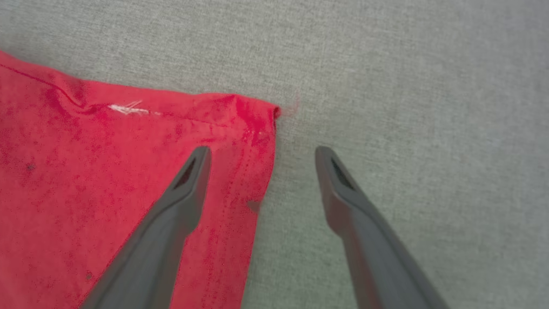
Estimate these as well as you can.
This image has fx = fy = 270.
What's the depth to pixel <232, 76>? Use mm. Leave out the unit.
146
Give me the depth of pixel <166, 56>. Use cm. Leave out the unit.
14.5
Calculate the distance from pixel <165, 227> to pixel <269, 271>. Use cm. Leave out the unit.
8.0
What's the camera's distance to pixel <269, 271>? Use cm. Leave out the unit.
13.6
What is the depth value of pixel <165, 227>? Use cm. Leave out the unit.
7.2
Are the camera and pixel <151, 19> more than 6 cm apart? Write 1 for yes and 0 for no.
1
